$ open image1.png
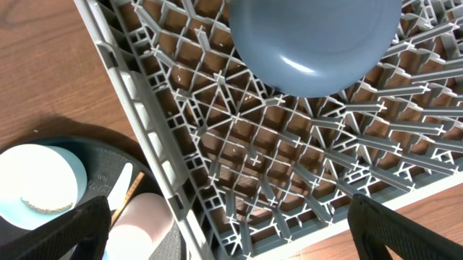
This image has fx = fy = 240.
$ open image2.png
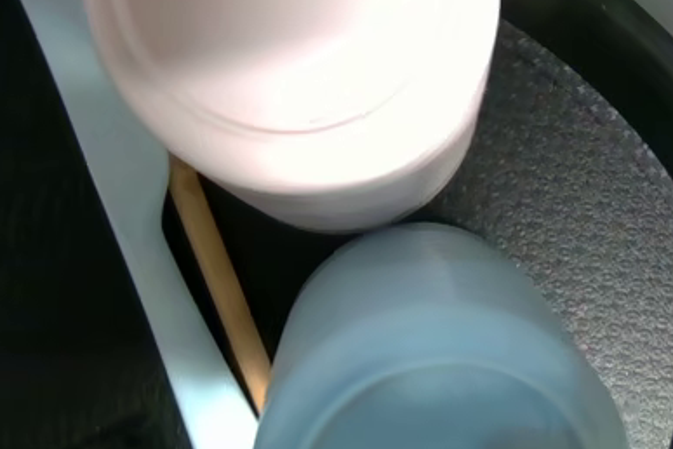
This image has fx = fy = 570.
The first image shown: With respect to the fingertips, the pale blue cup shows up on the left side of the frame.
